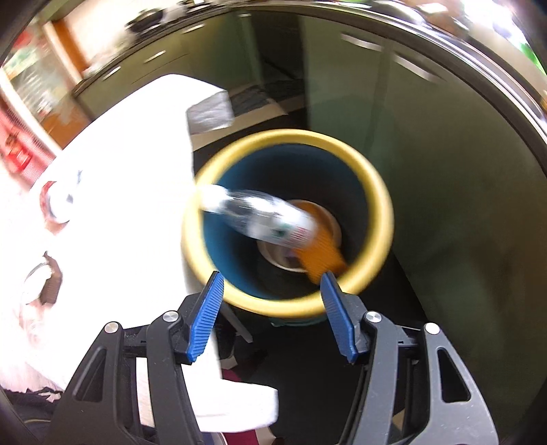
Work out which of the spot at 257,123 and the spot at 180,124 is closer to the camera.
Answer:
spot at 180,124
I'm trying to tell which is farther from the camera, the spot at 438,316 or the spot at 234,63.
Answer:
spot at 234,63
Calculate the distance from the spot at 438,316 to the spot at 276,159. Give it in cm. A rough figure will do. Digits only.
Answer:
75
The spot at 276,159 or the spot at 133,172, which one's closer?
Answer:
spot at 133,172
